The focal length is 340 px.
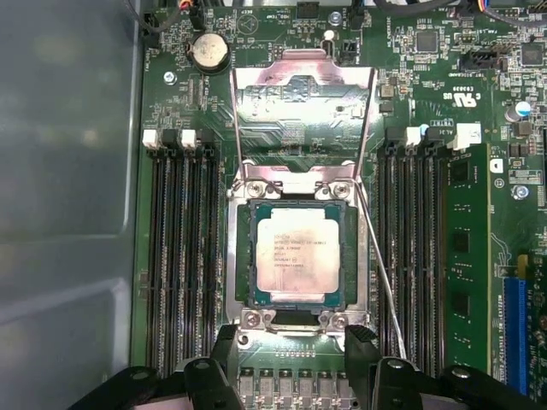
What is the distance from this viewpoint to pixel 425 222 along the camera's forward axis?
0.594 ft

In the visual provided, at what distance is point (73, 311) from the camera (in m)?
0.143

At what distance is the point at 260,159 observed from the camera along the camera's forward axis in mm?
190

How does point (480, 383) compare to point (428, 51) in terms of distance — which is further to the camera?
point (428, 51)

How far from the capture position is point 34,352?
120 mm

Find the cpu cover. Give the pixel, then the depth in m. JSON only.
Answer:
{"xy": [304, 112], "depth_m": 0.190}

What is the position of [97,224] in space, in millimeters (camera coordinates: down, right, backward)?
(7, -81, -157)

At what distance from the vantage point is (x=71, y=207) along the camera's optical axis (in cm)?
13.8

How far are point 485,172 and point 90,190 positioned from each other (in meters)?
0.178

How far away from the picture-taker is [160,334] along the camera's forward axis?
0.184 metres

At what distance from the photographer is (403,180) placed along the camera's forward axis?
0.601ft

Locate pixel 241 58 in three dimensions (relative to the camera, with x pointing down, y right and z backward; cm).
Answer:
(-8.7, -1.7, -19.5)

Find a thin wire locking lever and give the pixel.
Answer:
(385, 278)

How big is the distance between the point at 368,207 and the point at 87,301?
146 mm

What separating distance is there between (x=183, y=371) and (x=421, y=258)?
13.3 centimetres

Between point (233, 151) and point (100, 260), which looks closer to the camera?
point (100, 260)

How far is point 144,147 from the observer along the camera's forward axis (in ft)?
0.625

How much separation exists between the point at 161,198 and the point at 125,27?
0.305 ft

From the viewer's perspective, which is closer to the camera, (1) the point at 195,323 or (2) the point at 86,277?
(2) the point at 86,277
